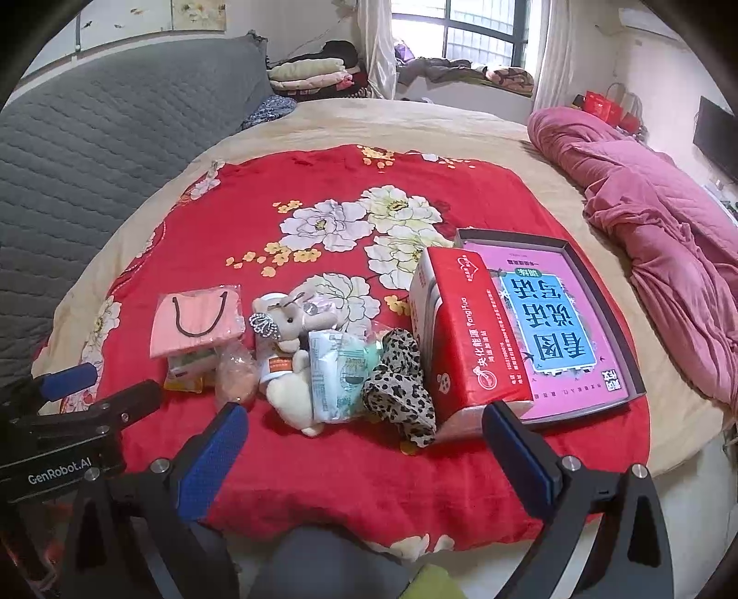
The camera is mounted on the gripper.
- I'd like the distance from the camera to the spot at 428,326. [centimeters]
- Around 25.4 centimeters.
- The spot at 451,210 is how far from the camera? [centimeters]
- Around 48.9 centimeters.
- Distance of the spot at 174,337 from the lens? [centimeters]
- Around 21.8 centimeters.
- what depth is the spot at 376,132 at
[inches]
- Around 32.9 inches.
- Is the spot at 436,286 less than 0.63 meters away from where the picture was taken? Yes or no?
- Yes.
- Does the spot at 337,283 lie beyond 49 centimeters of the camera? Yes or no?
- No.
